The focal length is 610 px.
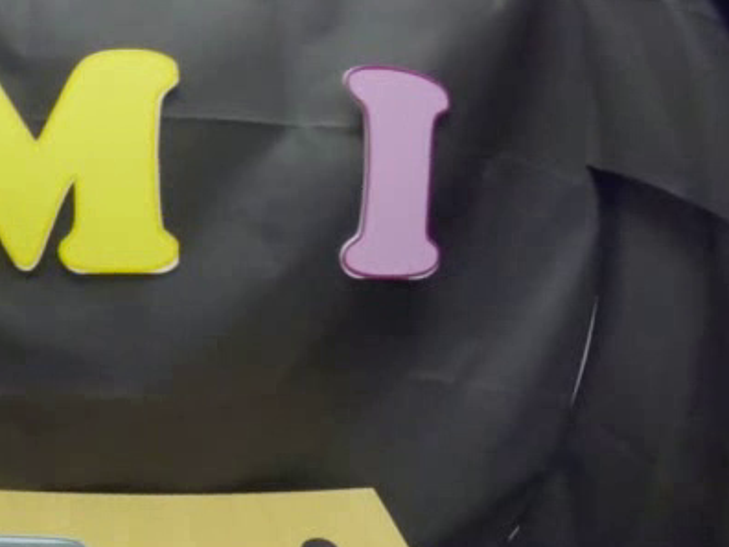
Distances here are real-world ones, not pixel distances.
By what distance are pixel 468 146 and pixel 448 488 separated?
60.6cm

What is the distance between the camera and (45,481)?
72.6 centimetres

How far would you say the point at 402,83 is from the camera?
785mm

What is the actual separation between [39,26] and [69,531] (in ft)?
2.51

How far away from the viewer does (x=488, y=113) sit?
852mm

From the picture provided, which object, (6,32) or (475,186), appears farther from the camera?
(475,186)

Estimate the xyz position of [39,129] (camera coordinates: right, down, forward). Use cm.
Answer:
(-36.6, -22.0, 65.4)

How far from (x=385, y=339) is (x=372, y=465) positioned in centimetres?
22.7

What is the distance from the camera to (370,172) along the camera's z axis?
787mm

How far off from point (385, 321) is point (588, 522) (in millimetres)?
617

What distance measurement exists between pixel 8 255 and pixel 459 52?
2.260 feet

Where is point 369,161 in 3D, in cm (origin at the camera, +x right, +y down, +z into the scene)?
(1.5, -16.4, 78.5)

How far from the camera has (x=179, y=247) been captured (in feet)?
2.38

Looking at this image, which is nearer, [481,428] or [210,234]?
[210,234]

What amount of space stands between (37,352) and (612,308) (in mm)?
943

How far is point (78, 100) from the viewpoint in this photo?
2.158 ft

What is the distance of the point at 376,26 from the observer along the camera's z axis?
0.77 meters

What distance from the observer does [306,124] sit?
755 millimetres

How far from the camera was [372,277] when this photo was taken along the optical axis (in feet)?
2.68

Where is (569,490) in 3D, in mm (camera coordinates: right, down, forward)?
(434, 420, 1079)

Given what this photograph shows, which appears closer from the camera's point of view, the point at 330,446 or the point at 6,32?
the point at 6,32
